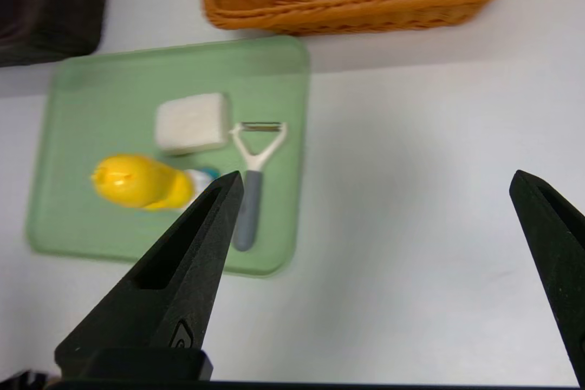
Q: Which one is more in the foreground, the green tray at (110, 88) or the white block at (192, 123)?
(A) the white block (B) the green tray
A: (A) the white block
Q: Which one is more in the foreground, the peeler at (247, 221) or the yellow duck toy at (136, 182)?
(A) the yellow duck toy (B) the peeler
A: (A) the yellow duck toy
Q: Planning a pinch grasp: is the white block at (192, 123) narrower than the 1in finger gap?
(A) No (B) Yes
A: (A) No
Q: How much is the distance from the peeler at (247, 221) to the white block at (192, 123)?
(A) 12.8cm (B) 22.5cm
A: (A) 12.8cm
